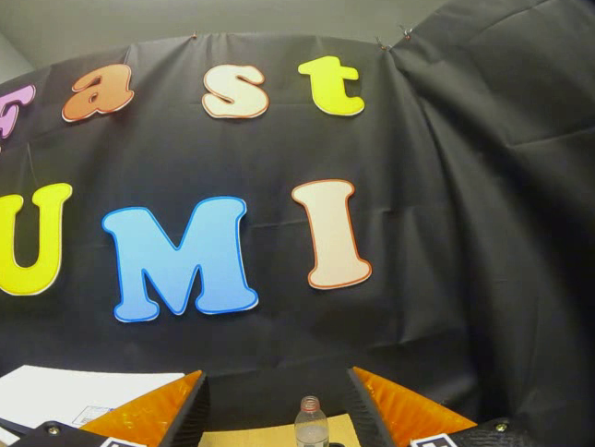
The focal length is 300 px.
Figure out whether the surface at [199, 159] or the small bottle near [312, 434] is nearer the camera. small bottle near [312, 434]
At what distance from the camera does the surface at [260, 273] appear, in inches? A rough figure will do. 26
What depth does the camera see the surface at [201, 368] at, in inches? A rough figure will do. 23
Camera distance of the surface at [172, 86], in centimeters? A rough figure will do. 70
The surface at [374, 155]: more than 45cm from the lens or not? Yes
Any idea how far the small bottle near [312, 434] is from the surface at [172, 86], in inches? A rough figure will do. 39
